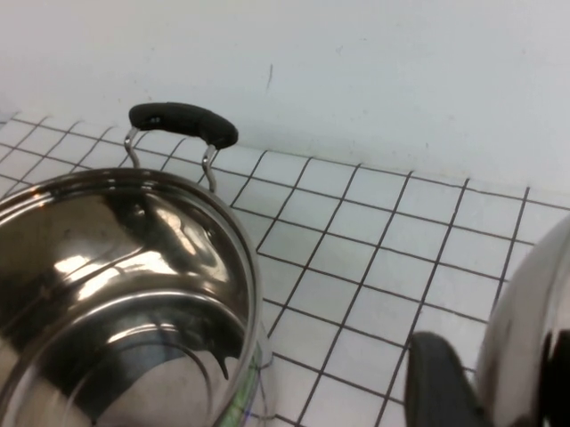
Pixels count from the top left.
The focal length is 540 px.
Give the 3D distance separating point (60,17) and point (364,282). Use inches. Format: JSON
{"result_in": 14.2}

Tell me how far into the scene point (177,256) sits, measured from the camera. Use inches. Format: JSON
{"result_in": 14.9}

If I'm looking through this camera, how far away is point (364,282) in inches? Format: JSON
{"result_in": 17.4}

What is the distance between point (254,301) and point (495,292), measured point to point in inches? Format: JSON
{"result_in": 8.7}

